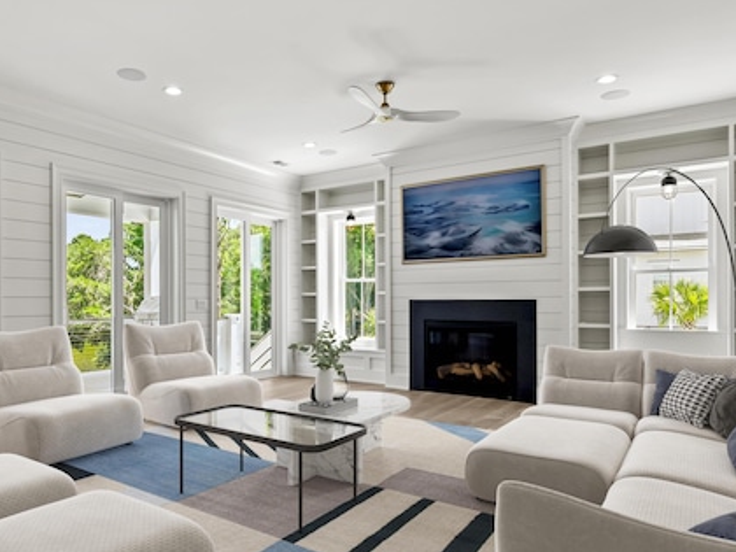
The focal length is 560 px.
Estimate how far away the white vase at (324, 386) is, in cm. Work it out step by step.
Edge pixels: (326, 367), (322, 405)
Physical span: about 25.5 cm
Span in pixels = sqrt((326 - 322)^2 + (405 - 367)^2) = 38 px
Depth = focal length * physical span / span in pixels = 560 * 25.5 / 38 = 375.8 cm
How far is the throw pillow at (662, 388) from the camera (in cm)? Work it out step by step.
Edge pixels: (665, 369), (656, 415)
Physical span: about 27.8 cm
Span in pixels = sqrt((665 - 656)^2 + (415 - 369)^2) = 47 px
Depth = focal length * physical span / span in pixels = 560 * 27.8 / 47 = 331.2 cm
